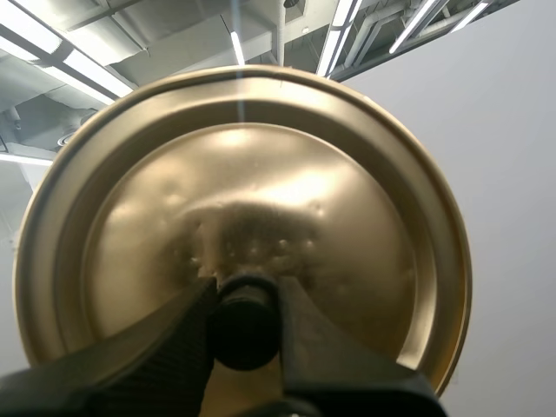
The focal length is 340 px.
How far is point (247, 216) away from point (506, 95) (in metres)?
0.590

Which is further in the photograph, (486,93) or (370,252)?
(486,93)

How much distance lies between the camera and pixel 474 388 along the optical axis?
18.93 inches

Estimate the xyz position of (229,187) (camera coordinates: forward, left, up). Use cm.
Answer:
(13.5, 2.1, 0.7)

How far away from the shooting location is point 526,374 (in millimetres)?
472

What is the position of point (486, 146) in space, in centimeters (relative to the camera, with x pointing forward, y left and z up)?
(54.3, -33.0, 9.3)

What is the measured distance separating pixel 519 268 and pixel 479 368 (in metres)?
0.160

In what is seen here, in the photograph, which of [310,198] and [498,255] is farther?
[498,255]

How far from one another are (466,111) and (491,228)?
0.196 m

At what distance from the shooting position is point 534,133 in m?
0.529

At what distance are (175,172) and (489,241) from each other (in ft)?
1.762

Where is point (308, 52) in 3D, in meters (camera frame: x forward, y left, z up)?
(3.856, -0.308, 1.729)

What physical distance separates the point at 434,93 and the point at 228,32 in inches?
116.35

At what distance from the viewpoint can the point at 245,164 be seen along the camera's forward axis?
134 millimetres

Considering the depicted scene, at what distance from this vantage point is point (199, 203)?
134mm

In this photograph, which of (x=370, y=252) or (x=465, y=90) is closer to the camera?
(x=370, y=252)

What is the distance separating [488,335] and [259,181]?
0.525 meters

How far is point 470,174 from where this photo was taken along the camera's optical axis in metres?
0.542

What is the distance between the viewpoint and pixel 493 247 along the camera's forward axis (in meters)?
0.520

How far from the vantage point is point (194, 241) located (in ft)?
0.446

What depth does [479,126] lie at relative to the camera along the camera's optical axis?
55.0 cm
